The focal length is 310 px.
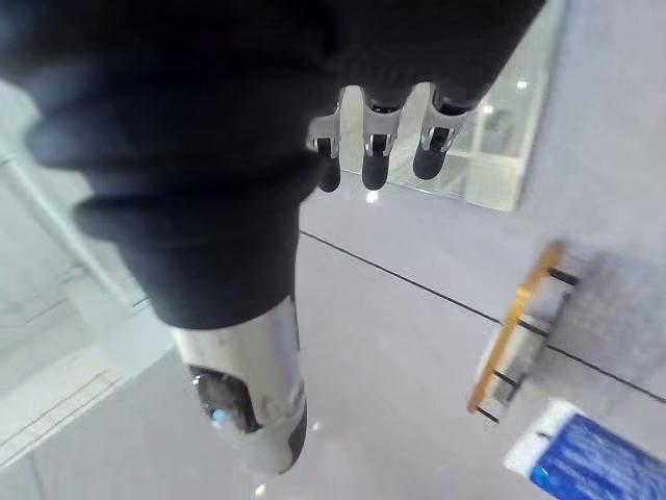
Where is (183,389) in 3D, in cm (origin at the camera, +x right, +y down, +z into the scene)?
(-36.2, 33.1, 81.2)

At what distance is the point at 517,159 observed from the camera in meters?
0.35

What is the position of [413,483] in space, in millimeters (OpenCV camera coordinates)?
(202, 498, 698)

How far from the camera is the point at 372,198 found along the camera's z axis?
1.742ft

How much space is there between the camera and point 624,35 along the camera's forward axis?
0.24m

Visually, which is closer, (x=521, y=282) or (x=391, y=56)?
(x=391, y=56)

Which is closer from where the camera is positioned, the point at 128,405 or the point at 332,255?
the point at 332,255

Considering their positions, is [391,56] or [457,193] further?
[457,193]

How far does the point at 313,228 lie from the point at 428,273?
0.28 meters

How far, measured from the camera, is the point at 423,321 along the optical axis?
55.9cm

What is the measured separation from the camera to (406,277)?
56.0cm

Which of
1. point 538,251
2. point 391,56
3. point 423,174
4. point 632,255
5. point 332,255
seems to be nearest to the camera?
point 391,56

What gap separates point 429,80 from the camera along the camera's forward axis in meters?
0.07

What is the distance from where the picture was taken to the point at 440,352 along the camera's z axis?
557 millimetres

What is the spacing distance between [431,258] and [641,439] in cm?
35.2

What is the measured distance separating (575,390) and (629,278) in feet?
0.62

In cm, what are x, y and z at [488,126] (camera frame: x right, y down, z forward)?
(18.5, -15.1, 35.2)

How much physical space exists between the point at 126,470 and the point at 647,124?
1050 millimetres

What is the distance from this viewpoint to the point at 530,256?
0.39m

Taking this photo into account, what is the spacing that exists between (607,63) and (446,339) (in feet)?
1.36

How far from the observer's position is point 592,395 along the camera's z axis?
0.41 m

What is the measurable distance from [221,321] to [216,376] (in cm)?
1.5

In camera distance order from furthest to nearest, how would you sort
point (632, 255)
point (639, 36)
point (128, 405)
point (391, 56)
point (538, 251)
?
point (128, 405)
point (538, 251)
point (632, 255)
point (639, 36)
point (391, 56)
